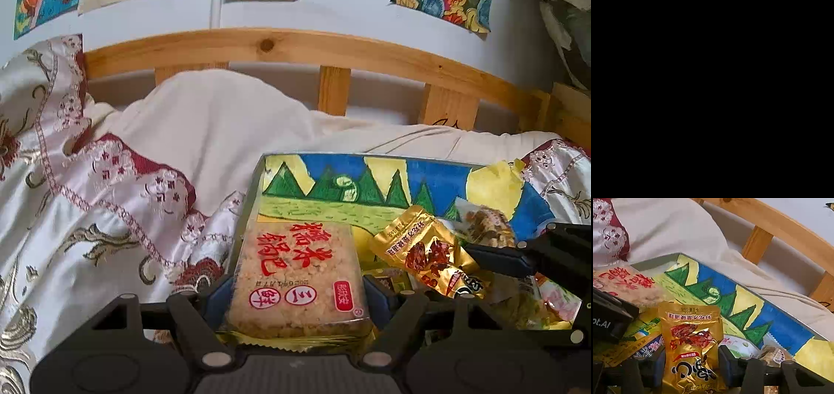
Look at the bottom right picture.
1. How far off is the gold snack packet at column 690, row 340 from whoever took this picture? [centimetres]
14.8cm
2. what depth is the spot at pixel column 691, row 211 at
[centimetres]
39.1cm
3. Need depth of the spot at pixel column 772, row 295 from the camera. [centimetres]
34.1cm
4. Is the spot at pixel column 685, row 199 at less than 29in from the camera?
yes
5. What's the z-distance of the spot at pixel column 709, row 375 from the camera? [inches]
5.2in
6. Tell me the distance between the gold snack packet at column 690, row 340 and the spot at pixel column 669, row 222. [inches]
11.7in
